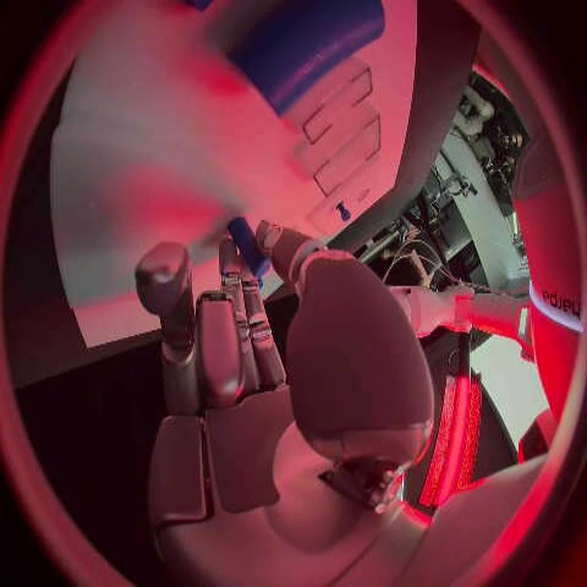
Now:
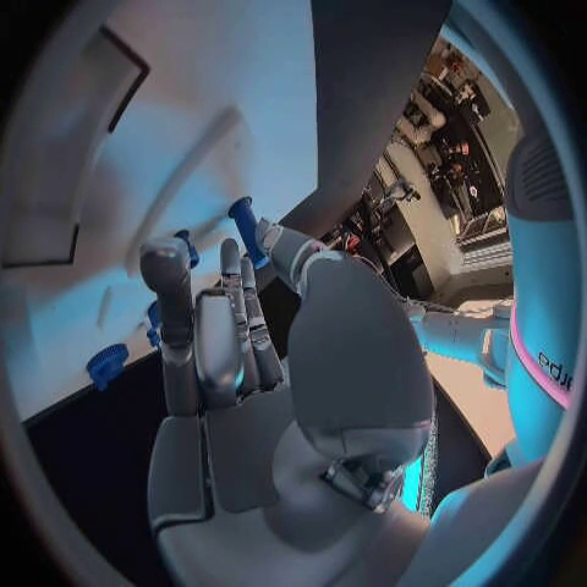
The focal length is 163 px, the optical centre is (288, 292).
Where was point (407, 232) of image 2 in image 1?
[465, 231]
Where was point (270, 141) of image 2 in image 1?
[382, 161]
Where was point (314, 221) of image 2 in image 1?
[386, 210]
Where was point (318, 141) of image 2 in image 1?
[399, 158]
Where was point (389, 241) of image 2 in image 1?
[446, 237]
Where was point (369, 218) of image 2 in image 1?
[427, 211]
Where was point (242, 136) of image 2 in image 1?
[374, 159]
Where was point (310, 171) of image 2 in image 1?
[392, 175]
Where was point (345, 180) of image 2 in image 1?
[410, 179]
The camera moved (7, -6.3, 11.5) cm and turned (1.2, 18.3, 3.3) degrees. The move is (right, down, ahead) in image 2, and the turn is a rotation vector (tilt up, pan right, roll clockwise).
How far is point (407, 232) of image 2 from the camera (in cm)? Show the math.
Same point in image 1: (465, 231)
Lens distortion: too large to triangulate
Estimated depth ≈ 115.7 cm
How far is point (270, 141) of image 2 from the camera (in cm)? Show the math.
Same point in image 1: (382, 161)
Lens distortion: too large to triangulate
Estimated depth ≈ 9.3 cm
